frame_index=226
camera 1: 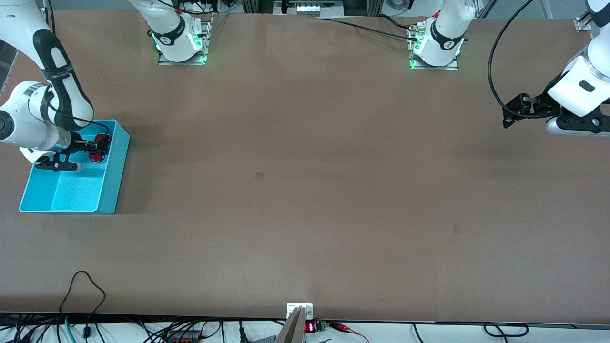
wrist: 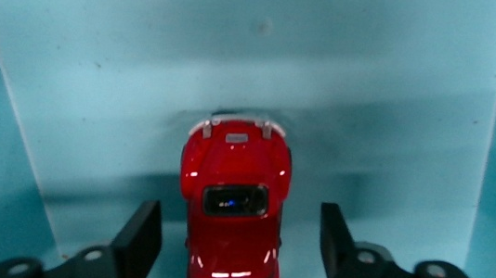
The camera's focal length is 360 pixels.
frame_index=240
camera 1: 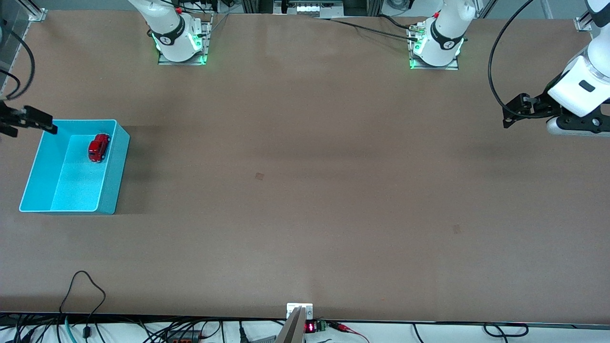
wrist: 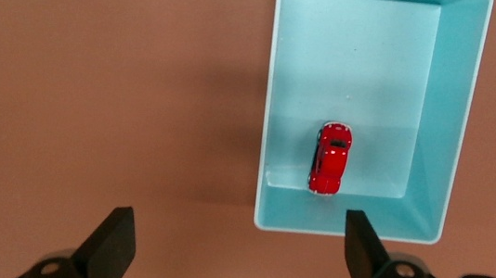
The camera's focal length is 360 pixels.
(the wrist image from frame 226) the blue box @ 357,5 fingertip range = 11 cm.
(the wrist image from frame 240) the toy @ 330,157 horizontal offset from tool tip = 10 cm right.
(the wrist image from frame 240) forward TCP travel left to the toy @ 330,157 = 32 cm.
